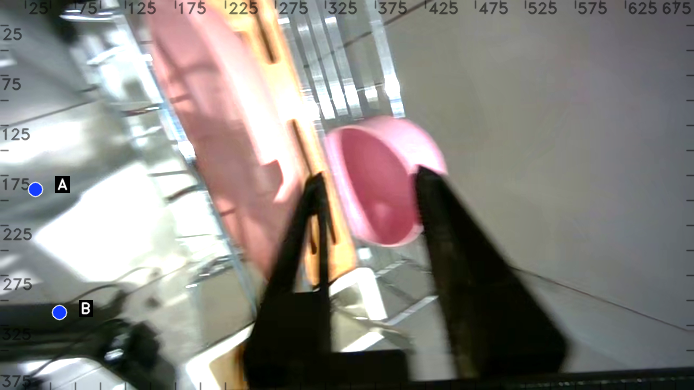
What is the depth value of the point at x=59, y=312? 0.733 m
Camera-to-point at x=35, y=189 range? 0.721 m
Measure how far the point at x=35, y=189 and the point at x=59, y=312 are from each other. 0.261 m
